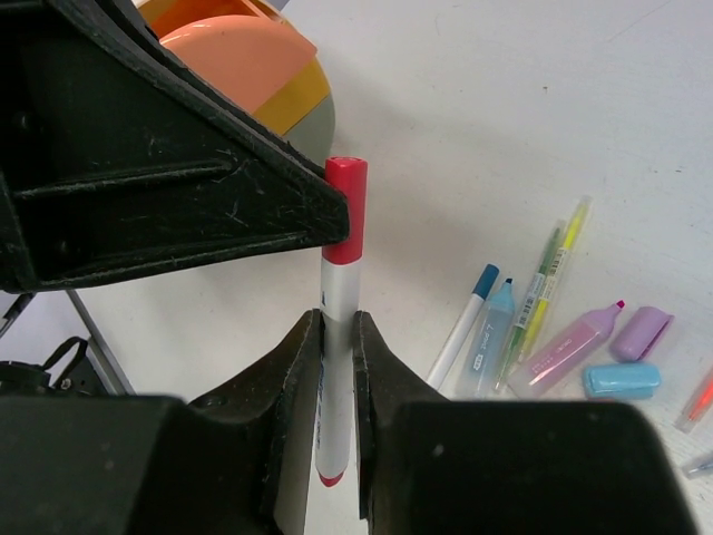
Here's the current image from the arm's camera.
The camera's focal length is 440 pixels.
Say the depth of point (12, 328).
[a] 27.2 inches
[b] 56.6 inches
[a]
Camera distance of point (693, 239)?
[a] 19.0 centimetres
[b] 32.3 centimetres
[b]
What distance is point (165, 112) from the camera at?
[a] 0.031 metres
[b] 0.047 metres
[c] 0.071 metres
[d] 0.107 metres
[d]
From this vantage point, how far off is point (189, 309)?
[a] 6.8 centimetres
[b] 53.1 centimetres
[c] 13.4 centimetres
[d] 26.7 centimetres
[b]
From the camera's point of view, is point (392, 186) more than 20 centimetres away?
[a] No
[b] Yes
[b]
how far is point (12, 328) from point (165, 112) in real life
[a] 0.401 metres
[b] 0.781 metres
[b]
